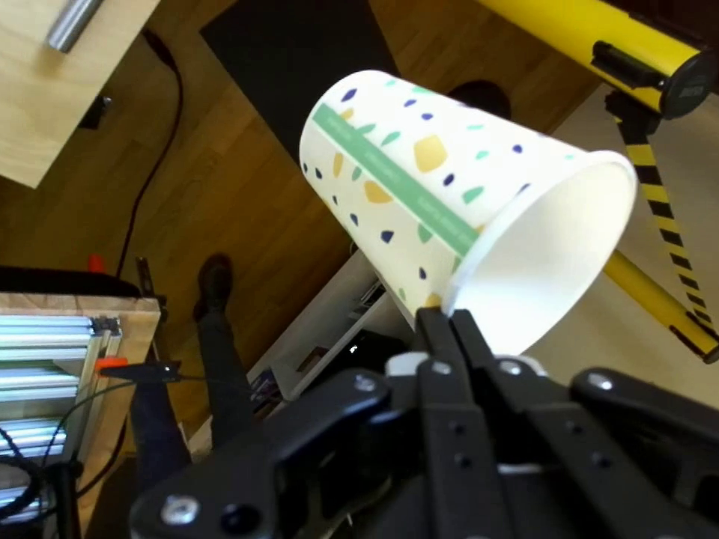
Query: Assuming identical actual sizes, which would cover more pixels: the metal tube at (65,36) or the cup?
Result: the cup
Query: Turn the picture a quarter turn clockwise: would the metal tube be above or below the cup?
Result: above
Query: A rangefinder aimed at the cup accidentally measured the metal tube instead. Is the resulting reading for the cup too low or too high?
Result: too high
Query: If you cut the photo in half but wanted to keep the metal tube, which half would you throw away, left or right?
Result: right
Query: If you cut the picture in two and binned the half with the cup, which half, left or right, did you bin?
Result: right
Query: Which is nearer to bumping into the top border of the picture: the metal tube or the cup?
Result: the metal tube
